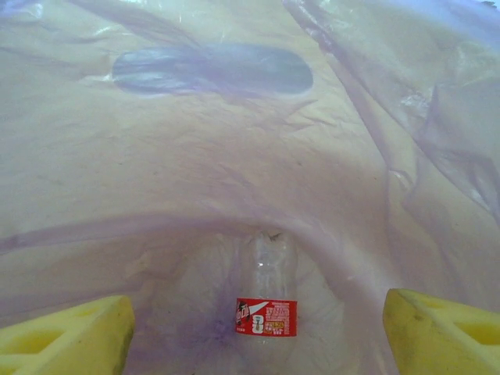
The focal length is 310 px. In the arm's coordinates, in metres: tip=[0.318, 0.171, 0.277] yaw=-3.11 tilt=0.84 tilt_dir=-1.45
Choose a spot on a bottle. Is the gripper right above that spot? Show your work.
Bottle: pixel (276, 344)
Where the gripper would land: (278, 312)
Gap right in the image: about -0.004 m
Gap up in the image: about -0.026 m
Image right, in the arm's axes = (cos(yaw), sin(yaw)) = (cos(-3.11), sin(-3.11)) = (-1.000, -0.032)
Image up, in the arm's axes = (-sin(yaw), cos(yaw)) = (0.032, -1.000)
Move = gap right * image right + gap up * image up = -0.004 * (-1.000, -0.032) + (-0.026) * (0.032, -1.000) = (0.003, 0.026) m
New position = tip + move = (0.318, 0.171) + (0.003, 0.026) = (0.321, 0.197) m
Length of the move = sqrt(0.003^2 + 0.026^2) = 0.026 m
Lined up (within 0.02 m)? 0.026 >= 0.02, so no
